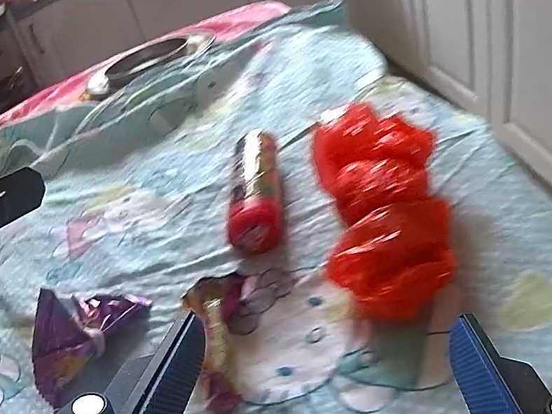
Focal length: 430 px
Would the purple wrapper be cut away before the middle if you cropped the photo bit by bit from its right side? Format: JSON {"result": "no"}
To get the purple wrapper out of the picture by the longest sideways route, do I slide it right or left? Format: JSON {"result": "right"}
